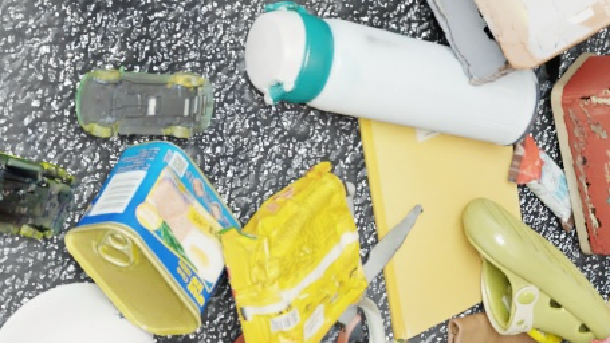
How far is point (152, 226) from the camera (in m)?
0.770
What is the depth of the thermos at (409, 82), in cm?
89.3
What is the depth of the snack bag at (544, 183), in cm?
105.3
